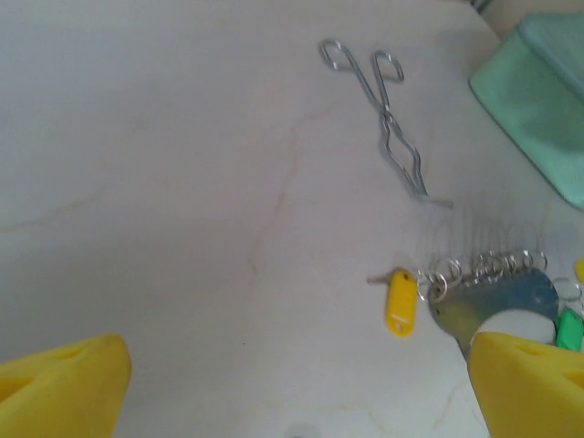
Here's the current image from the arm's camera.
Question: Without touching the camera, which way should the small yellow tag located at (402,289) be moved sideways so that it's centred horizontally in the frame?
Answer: Left.

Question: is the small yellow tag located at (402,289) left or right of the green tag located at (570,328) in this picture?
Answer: Left.

